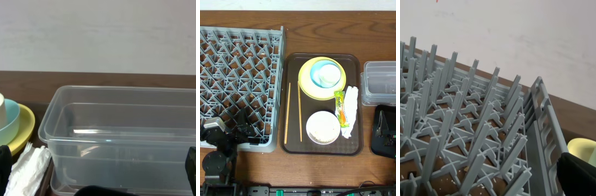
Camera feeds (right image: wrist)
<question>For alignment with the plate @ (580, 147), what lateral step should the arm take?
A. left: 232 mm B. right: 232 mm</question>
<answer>B</answer>
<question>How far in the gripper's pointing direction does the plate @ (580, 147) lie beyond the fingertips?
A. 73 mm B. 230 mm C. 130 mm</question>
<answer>B</answer>
